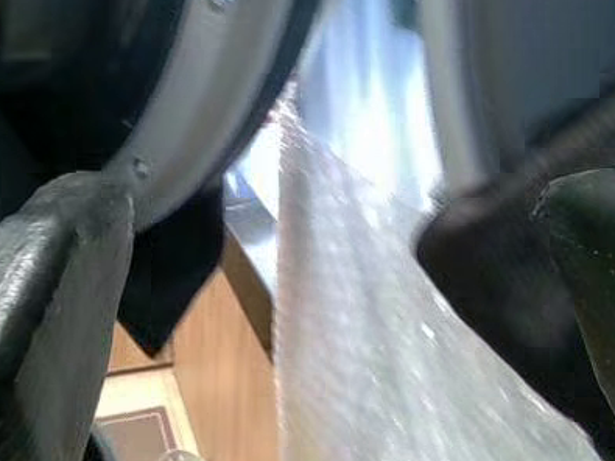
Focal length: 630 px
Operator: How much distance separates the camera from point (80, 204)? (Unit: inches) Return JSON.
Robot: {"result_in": 2.9}
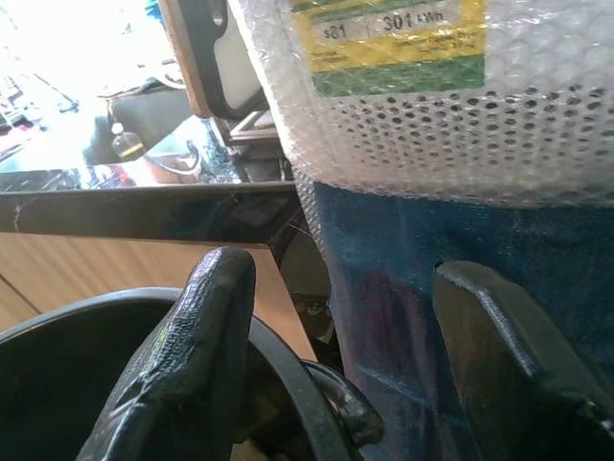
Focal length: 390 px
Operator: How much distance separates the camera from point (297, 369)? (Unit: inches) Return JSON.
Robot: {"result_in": 5.6}
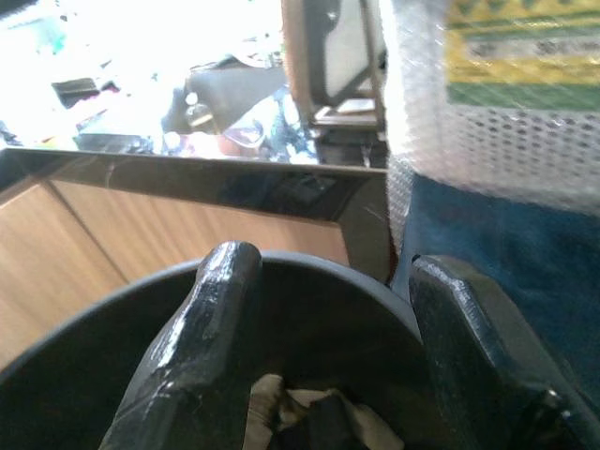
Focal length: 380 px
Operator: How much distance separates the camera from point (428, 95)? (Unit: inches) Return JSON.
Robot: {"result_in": 9.0}
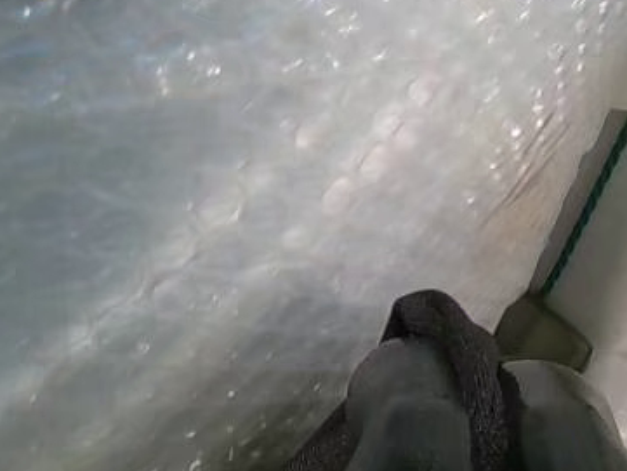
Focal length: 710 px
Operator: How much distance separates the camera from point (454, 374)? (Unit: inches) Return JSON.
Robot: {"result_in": 3.2}
